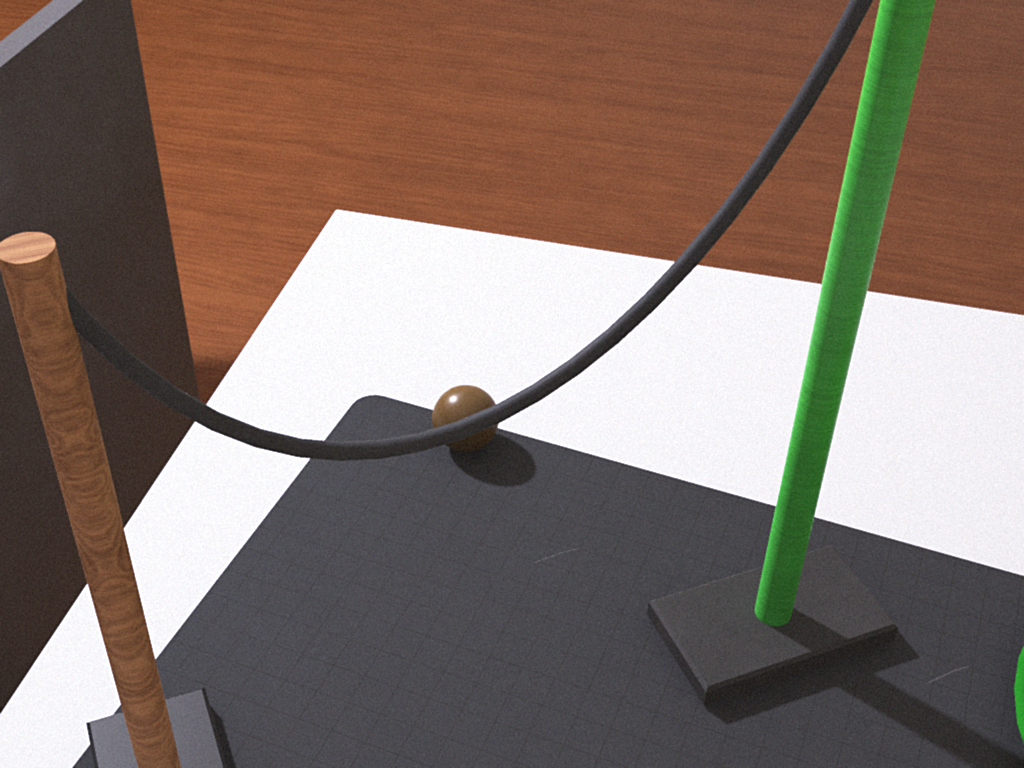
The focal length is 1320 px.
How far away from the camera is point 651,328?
3.122ft

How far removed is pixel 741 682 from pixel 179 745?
0.950 ft

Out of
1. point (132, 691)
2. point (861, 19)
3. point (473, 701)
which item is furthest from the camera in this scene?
point (473, 701)

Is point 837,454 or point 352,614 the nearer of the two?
point 352,614

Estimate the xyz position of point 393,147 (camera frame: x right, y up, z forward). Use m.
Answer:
(-0.218, 0.435, 2.420)

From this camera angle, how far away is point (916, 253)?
7.161 feet

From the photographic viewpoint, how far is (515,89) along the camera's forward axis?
8.552 ft

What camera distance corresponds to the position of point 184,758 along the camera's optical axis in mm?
647

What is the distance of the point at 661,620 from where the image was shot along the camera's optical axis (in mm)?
723

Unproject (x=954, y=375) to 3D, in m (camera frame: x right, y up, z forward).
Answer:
(0.308, 0.006, 0.917)

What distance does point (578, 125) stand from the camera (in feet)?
8.196

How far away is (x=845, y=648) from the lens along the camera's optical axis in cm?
71.4

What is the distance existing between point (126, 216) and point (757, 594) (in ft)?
1.987

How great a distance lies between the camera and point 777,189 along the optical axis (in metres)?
2.332

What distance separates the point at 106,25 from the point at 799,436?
0.629 meters

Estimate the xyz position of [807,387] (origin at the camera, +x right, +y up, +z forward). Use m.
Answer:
(0.139, -0.002, 0.617)

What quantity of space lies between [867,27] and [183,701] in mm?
2562

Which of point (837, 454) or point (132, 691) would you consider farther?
point (837, 454)

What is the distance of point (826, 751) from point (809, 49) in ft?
7.635

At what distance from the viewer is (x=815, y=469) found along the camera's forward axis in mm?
644

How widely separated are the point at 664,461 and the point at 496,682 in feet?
0.677

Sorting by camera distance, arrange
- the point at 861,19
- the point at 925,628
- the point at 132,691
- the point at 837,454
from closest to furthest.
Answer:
the point at 861,19, the point at 132,691, the point at 925,628, the point at 837,454

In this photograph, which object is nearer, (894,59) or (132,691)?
(894,59)
